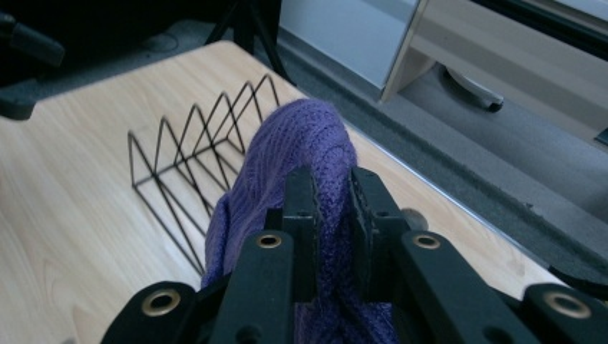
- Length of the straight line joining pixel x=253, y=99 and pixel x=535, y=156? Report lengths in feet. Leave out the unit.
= 5.0
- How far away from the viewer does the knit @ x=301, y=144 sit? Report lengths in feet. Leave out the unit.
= 0.4
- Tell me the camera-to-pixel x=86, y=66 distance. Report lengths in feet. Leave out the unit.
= 4.8
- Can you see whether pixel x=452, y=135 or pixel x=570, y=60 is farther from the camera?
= pixel x=452, y=135
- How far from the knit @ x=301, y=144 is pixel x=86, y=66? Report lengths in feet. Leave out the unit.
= 5.8
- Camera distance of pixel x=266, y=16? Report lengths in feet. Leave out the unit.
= 5.1
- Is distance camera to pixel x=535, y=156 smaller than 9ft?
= Yes
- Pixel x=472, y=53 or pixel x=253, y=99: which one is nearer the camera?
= pixel x=253, y=99
